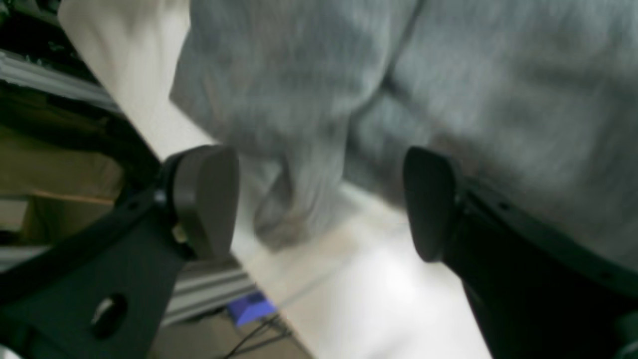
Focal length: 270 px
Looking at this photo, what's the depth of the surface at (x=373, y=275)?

approx. 179 mm

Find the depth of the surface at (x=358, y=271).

approx. 184 mm

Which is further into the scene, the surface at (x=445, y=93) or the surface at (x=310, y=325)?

the surface at (x=310, y=325)

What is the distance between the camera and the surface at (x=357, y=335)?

approx. 183 mm

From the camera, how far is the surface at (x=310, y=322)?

approx. 200 mm

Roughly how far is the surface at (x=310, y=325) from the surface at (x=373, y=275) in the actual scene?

approx. 64 mm

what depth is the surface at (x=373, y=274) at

approx. 179 mm

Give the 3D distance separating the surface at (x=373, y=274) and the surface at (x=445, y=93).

approx. 117 mm

